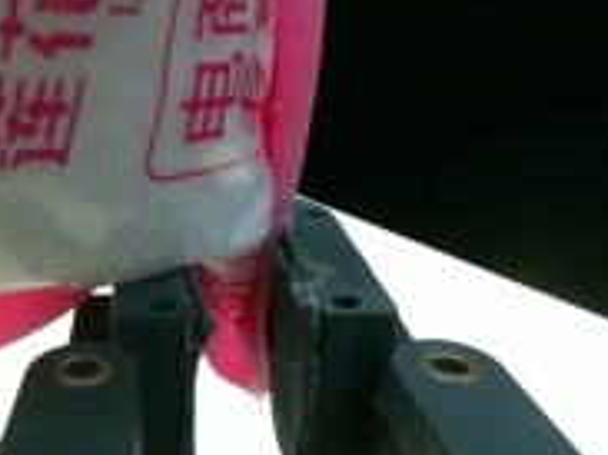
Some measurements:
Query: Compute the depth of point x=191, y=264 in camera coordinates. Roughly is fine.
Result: Approximately 9 cm.
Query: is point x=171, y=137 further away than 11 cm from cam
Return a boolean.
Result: False
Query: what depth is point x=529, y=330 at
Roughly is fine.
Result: Approximately 30 cm.
